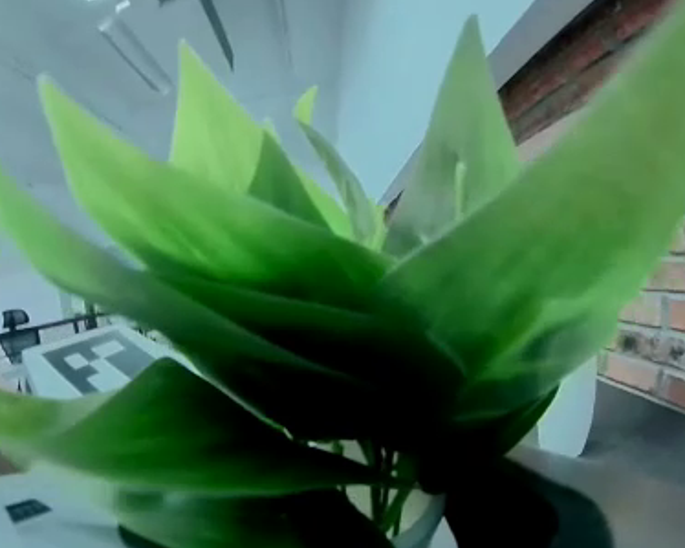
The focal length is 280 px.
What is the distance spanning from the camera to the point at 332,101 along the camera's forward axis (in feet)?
10.237

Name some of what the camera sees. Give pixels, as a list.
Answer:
- thin stems [391,499]

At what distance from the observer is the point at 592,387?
24.1 cm

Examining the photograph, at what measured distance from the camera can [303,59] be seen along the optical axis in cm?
238.2

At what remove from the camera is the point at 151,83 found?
1837 millimetres

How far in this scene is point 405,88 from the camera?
934 mm

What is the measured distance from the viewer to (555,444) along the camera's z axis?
25.9 cm

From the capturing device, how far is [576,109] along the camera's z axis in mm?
401

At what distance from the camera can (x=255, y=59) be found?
7.439 feet
